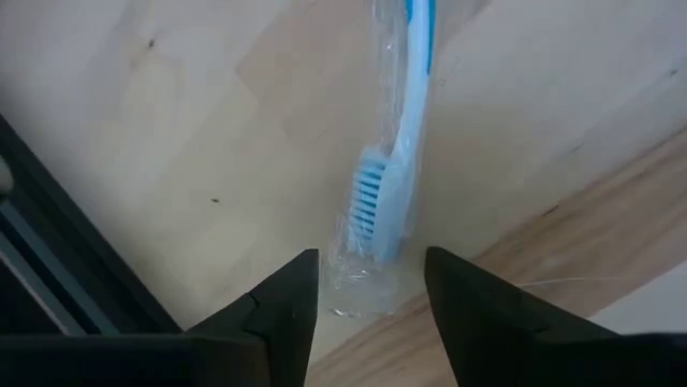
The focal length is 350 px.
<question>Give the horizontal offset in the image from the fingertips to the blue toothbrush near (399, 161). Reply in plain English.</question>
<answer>That's 0.006 meters right.</answer>
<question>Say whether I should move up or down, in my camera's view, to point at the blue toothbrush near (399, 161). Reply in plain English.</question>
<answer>In the picture, up.</answer>
